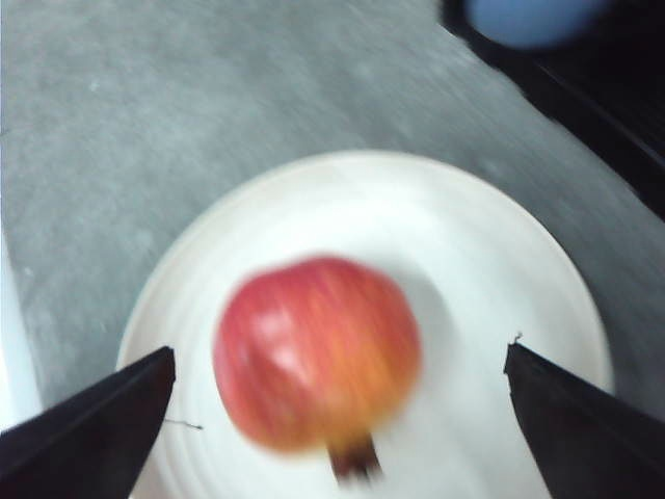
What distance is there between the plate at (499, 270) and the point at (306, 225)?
~9.8 cm
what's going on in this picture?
a round red and yellowish fruit with a brown stub sits on a pale plate on a grey surface, with dark gripper fingers reaching in from the bottom corners.
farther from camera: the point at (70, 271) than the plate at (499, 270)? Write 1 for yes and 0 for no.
1
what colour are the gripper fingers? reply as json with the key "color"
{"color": "black"}
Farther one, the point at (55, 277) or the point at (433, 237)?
the point at (55, 277)
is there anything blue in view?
yes, near the top right
